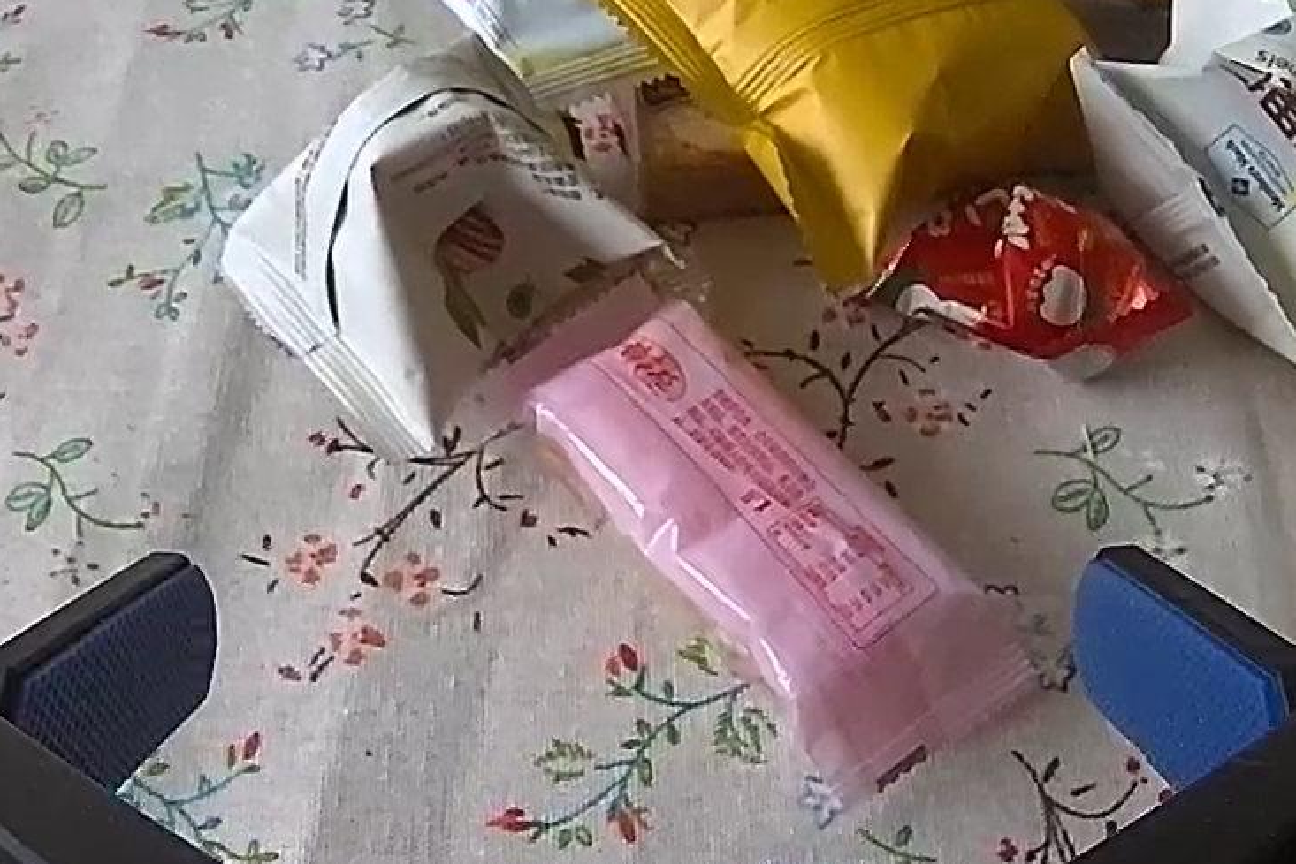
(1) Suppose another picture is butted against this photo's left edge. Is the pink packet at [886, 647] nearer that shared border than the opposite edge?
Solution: no
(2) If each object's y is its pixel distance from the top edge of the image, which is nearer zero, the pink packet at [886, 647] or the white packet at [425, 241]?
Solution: the white packet
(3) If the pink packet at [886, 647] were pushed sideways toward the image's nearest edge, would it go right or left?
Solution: right
